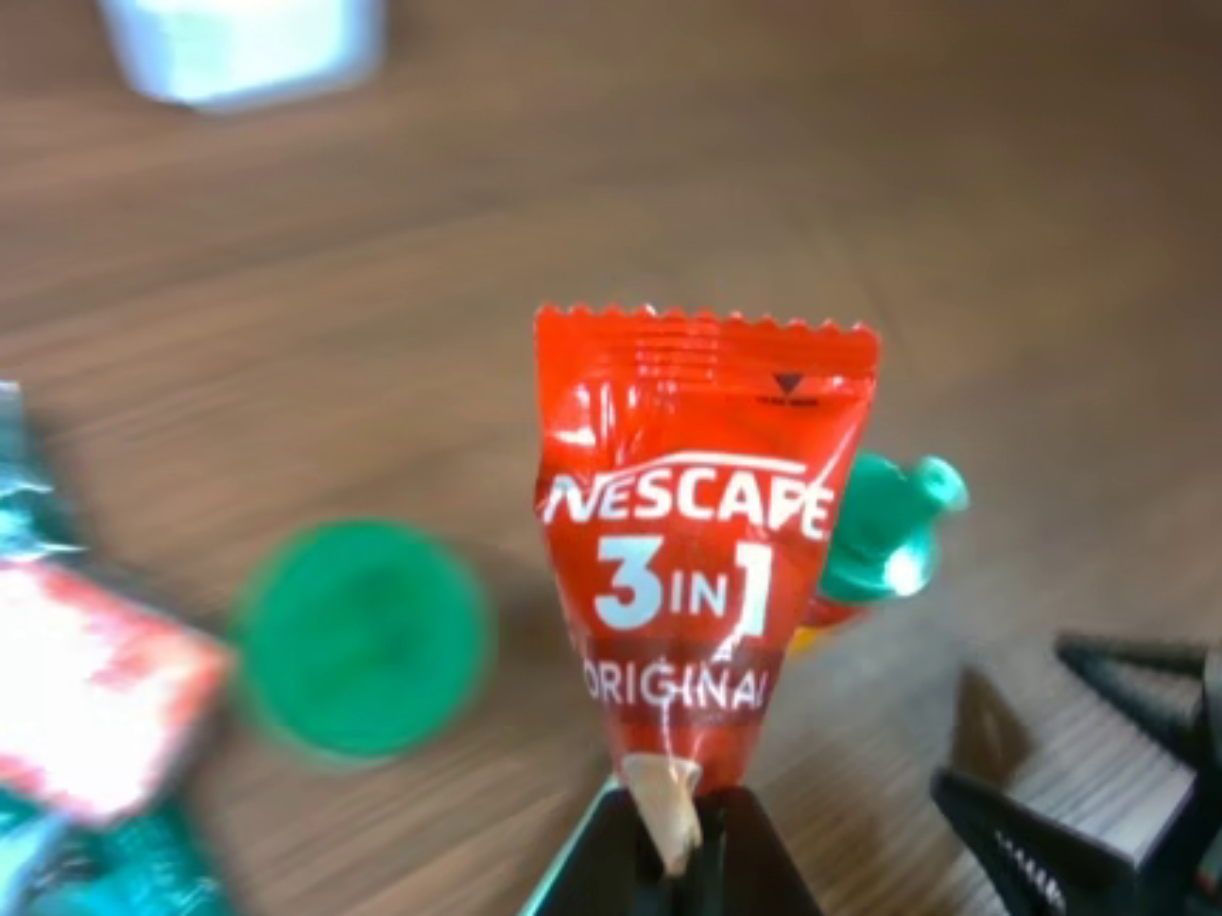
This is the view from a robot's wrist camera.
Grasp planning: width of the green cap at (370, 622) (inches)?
2.5 inches
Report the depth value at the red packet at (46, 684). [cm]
26.0 centimetres
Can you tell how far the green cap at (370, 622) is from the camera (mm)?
254 millimetres
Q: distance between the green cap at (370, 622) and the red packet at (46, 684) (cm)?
9.7 centimetres
